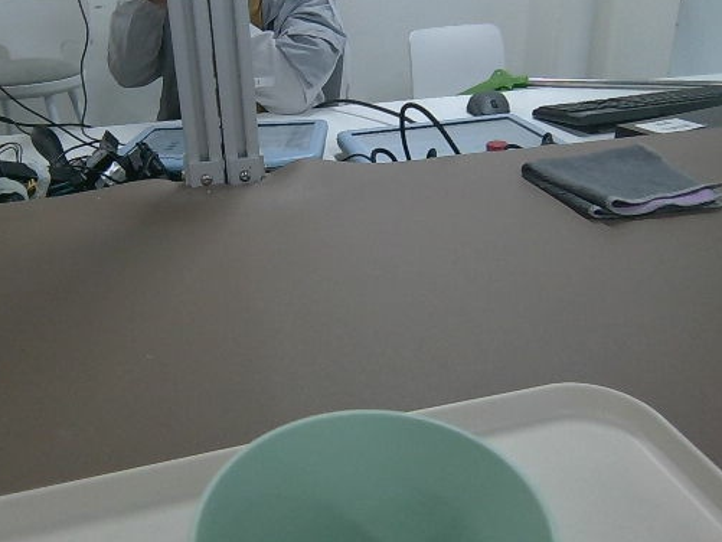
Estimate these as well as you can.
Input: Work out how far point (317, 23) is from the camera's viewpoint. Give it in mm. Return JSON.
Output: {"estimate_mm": 1269}
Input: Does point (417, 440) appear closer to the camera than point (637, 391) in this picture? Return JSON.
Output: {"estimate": true}
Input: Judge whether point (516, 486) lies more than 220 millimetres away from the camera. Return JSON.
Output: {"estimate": false}
